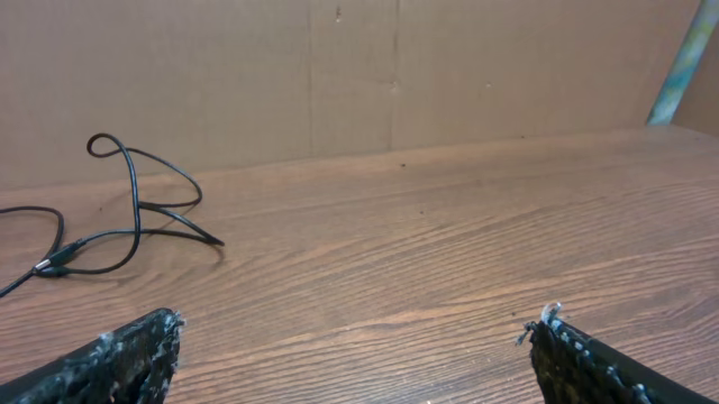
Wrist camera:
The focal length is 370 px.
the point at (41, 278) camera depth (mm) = 358
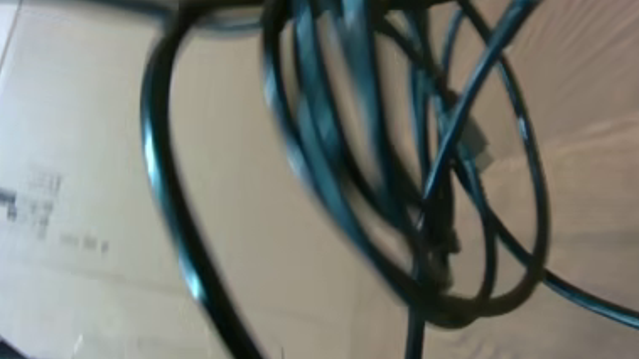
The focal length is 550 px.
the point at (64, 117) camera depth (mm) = 918
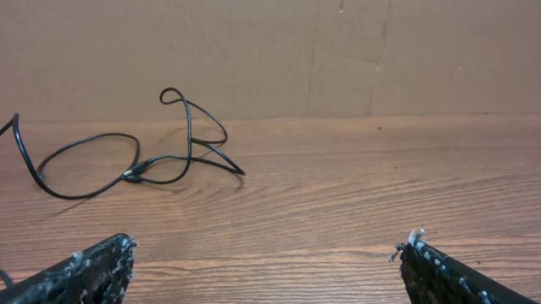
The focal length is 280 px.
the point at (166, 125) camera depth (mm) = 583
